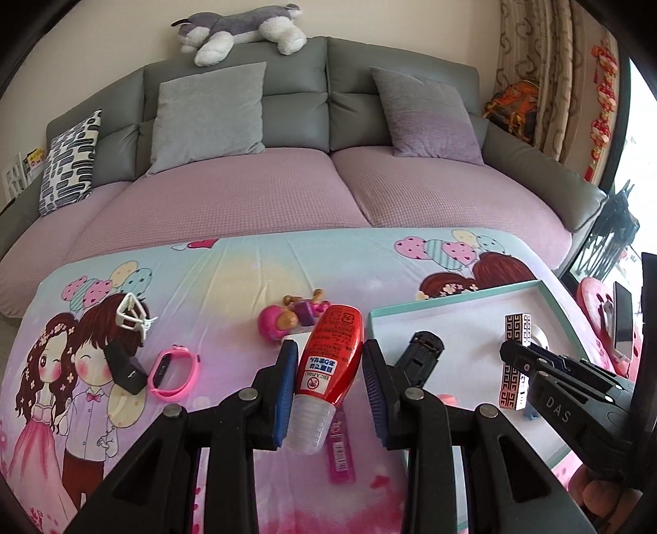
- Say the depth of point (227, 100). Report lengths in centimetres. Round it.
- 61 centimetres
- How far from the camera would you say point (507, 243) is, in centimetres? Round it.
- 40 centimetres
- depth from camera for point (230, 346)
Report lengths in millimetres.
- 248 millimetres
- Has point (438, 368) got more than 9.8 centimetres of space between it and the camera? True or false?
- true
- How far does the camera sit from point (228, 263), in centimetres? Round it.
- 33 centimetres
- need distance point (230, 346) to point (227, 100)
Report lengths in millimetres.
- 780 millimetres
